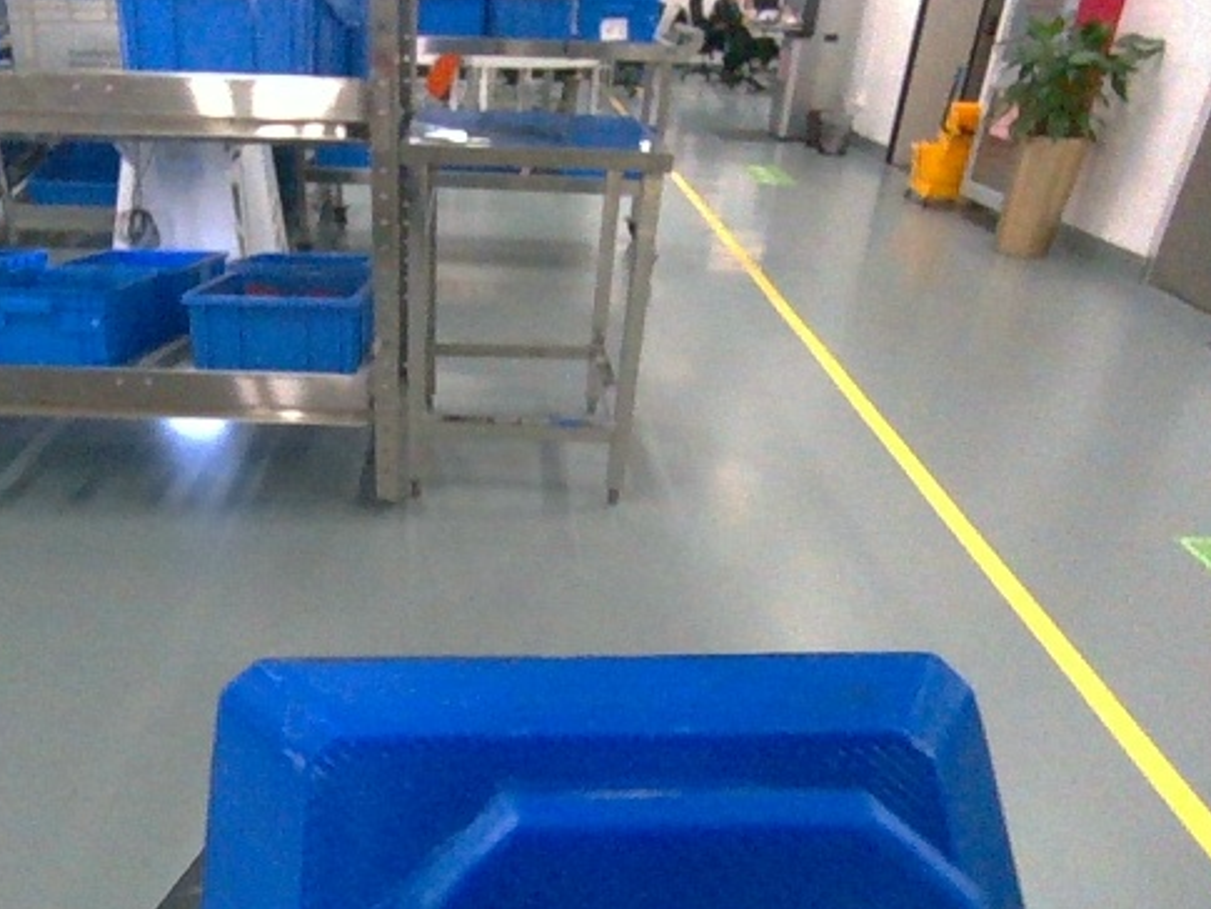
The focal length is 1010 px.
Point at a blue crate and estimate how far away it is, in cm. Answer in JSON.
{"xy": [275, 315], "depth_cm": 202.7}
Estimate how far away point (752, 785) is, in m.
0.06
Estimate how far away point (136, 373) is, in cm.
204.8
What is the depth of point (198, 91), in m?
1.76
